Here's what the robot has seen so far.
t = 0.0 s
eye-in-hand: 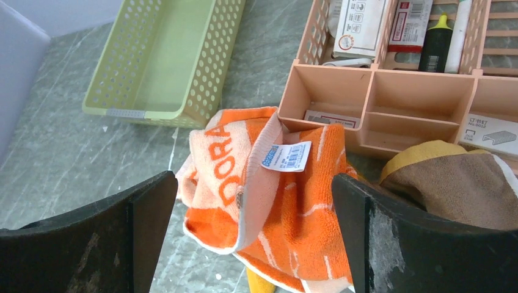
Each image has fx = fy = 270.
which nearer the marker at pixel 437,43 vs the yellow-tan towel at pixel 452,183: yellow-tan towel
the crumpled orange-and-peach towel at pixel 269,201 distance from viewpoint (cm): 22
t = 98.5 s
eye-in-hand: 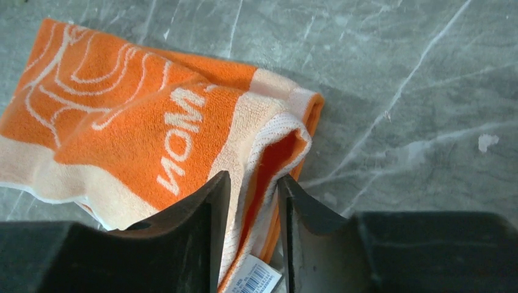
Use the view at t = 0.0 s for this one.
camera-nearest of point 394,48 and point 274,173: point 274,173
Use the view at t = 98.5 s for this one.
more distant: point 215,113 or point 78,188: point 78,188
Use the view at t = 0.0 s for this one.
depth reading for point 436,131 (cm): 26
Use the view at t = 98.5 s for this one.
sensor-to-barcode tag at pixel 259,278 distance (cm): 17
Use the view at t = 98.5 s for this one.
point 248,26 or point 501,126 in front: point 501,126
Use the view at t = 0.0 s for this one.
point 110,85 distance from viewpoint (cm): 45
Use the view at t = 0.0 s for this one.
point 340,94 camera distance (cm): 31
